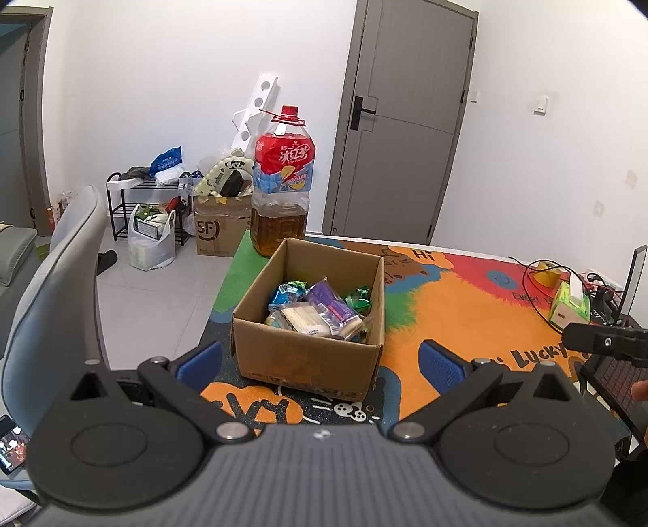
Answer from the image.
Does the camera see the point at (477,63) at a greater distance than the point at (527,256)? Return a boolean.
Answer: true
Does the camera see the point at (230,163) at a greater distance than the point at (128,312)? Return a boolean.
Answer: true
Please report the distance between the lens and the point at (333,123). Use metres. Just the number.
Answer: 1.83
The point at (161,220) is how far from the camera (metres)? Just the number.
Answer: 1.64
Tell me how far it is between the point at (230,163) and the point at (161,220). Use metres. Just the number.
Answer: 0.55
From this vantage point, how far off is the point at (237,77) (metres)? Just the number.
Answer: 1.61
